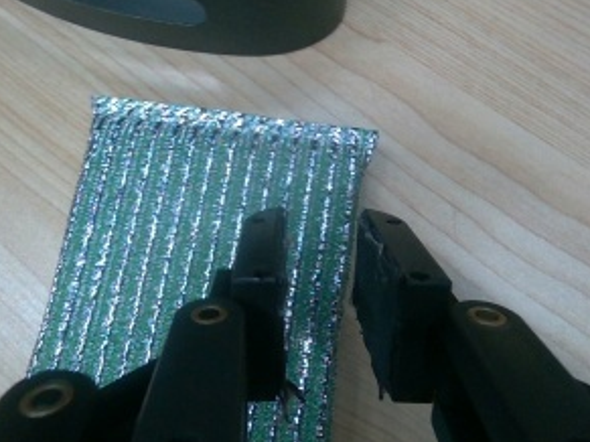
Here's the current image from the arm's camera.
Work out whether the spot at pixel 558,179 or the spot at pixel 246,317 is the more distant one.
the spot at pixel 558,179
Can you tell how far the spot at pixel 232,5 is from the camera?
13.7 cm
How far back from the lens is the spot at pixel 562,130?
15.6 cm
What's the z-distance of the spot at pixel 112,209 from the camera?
13.4 cm
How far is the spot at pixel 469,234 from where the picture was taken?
14.6 cm
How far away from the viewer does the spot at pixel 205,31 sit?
15.1 cm
